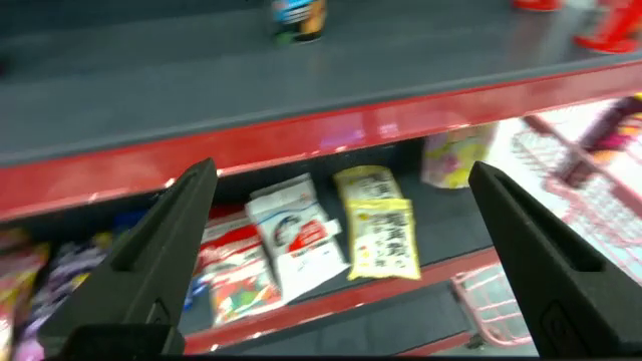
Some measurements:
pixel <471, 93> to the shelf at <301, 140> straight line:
18.3 cm
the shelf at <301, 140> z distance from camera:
31.0 cm
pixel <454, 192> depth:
78.5 cm
